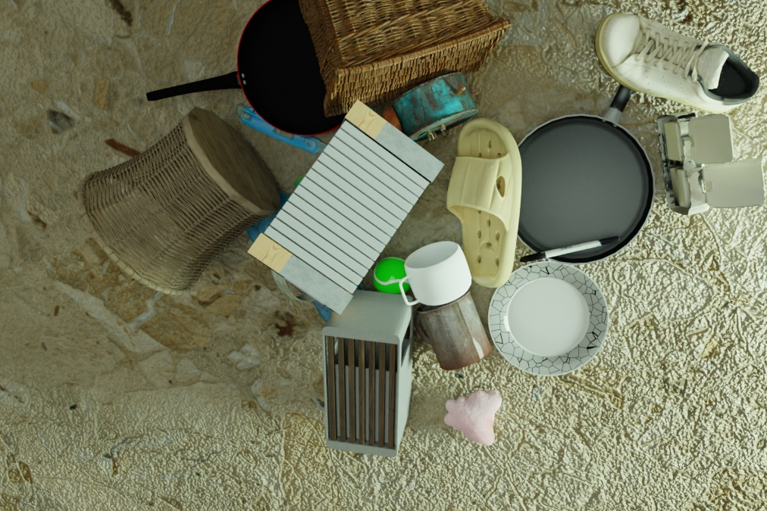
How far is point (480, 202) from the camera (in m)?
1.003
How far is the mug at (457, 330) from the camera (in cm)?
111.0
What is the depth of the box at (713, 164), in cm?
96.0
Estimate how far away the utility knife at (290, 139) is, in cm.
110.9
